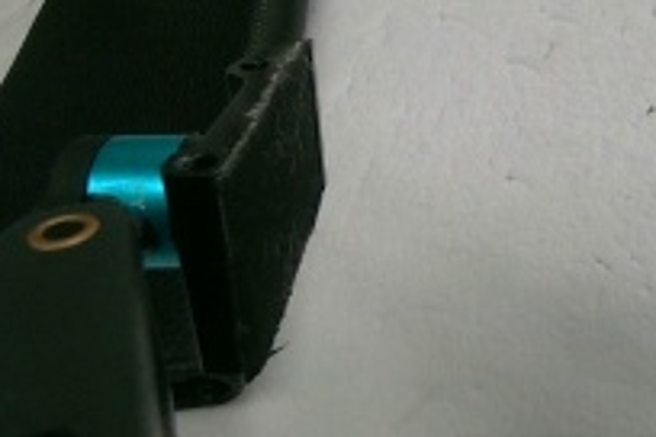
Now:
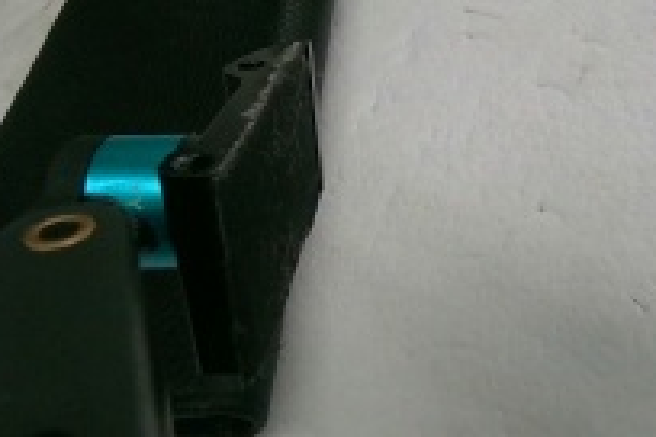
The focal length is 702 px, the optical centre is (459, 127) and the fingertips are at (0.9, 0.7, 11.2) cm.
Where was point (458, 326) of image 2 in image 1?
[430, 289]
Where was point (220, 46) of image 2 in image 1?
[199, 34]
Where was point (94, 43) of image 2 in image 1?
[76, 36]
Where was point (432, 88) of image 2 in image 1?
[405, 68]
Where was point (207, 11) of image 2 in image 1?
[185, 1]
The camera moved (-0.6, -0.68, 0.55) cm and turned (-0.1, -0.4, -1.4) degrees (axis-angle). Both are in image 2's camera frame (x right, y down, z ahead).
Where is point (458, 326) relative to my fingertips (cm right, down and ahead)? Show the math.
Match in image 1: (430, 289)
Lens distortion: small
Without the rotation = (430, 289) rotated by (0.1, 0.4, 1.4) degrees = (431, 287)
Disparity in y = 287 - 326 = -39 px
Pixels from centre = 287 - 127 = 160 px
Depth = (focal length * move down - pixels from centre * move ahead) / disparity = (702 * (-0.68) - 160 * 0.55) / (-39) = (-477.36 - 88) / (-39) = -565.36 / (-39) = 14.5 cm
Right of the camera = (x - centre x) * depth / focal length = (458 - 459) * 14.5 / 702 = 0.0 cm
Down from the camera = (y - centre y) * depth / focal length = (326 - 127) * 14.5 / 702 = 4.1 cm
From the fingertips = (right, down, depth) - fingertips = (0.0, 4.1, 14.5) - (0.9, 0.7, 11.2) = (-0.9, 3.4, 3.3) cm
If I closed now, would that point be between the fingertips? no
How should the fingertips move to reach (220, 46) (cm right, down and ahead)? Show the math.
Match in image 1: (199, 34)
Lens distortion: small, but the point shifts too little to triangulate reliably
Depth by eye ≈ 19.5 cm
Right of the camera = (x - centre x) * depth / focal length = (220 - 459) * 19.5 / 702 = -6.6 cm
Down from the camera = (y - centre y) * depth / focal length = (46 - 127) * 19.5 / 702 = -2.2 cm
From the fingertips = (right, down, depth) - fingertips = (-6.6, -2.2, 19.5) - (0.9, 0.7, 11.2) = (-7.5, -2.9, 8.3) cm
If I closed now, would that point be between the fingertips? no
